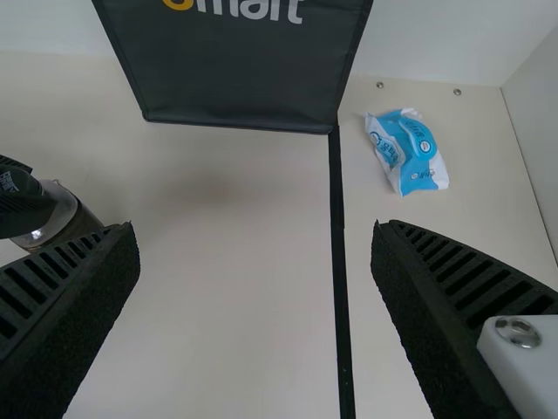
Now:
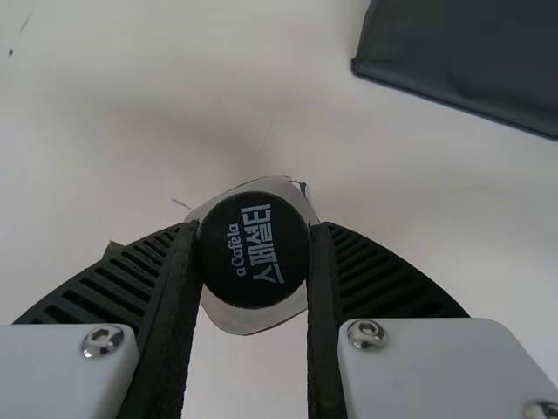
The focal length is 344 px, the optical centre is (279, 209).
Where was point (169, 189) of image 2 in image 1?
hidden
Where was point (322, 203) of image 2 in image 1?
[134, 205]
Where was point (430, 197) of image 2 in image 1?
[210, 184]
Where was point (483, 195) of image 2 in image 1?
[246, 174]
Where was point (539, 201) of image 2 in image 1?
[284, 170]
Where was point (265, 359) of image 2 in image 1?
hidden
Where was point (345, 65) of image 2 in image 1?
[142, 116]
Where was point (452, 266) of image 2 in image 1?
[231, 223]
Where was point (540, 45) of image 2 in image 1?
[226, 78]
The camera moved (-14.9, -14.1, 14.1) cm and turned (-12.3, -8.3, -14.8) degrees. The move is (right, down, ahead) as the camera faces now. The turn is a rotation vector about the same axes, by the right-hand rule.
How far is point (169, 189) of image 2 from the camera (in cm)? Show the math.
Same point in image 1: hidden, so can't triangulate
Depth by eye ≈ 32.7 cm
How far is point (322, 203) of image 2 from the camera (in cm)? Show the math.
Same point in image 1: (134, 205)
Lens distortion: small
Without the rotation = (134, 205) rotated by (12.3, 8.3, 14.8) degrees = (200, 102)
Parallax in x = 200 - 322 = -122 px
Pixels from centre = 200 - 279 = -79 px
Depth = (focal length * move right - pixels from centre * move ahead) / parallax = (344 * (-14.9) - (-79) * 14.1) / (-122) = (-5125.6 - (-1113.9)) / (-122) = -4011.7 / (-122) = 32.9 cm
